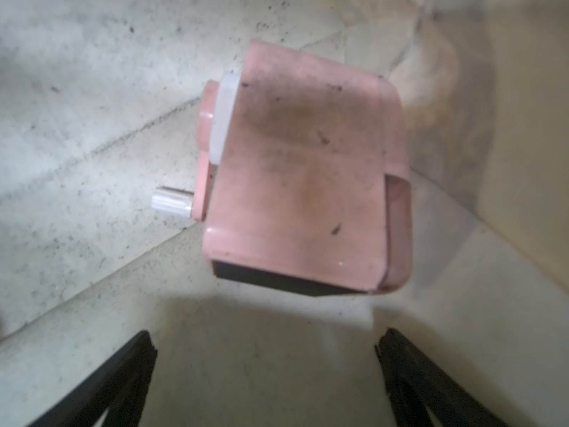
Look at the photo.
Distance of point column 75, row 130 from the lens?
[1] 0.043 m
[2] 0.097 m
[3] 0.064 m
[4] 0.145 m
Answer:
2
the depth at point column 105, row 297?
[1] 0.063 m
[2] 0.104 m
Answer:
2
Give me the depth of point column 61, row 386.
[1] 0.192 m
[2] 0.020 m
[3] 0.091 m
[4] 0.043 m
Answer:
3
From the viewpoint of this shot, is point column 79, row 145 under 0.04 m away?
[1] Yes
[2] No
Answer:
2
Estimate the distance between the camera and point column 352, row 356.
[1] 0.023 m
[2] 0.102 m
[3] 0.049 m
[4] 0.011 m
Answer:
2
If I'm looking through this camera, how far away is point column 141, row 332?
[1] 0.149 m
[2] 0.434 m
[3] 0.088 m
[4] 0.255 m
Answer:
3
Let me check the distance from point column 79, row 145 to point column 141, row 206.
[1] 0.008 m
[2] 0.017 m
[3] 0.034 m
Answer:
3
camera to point column 141, row 206 distance pls
[1] 0.452 m
[2] 0.219 m
[3] 0.932 m
[4] 0.106 m
Answer:
4
